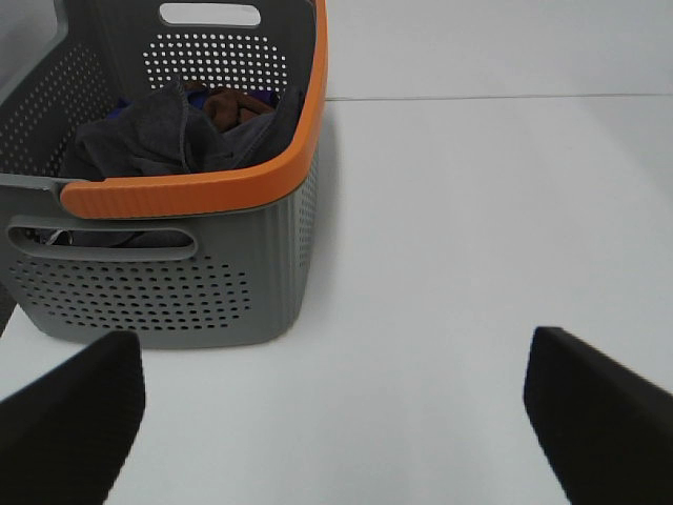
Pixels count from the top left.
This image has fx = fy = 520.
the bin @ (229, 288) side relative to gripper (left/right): left
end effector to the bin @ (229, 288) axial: 24.1 centimetres
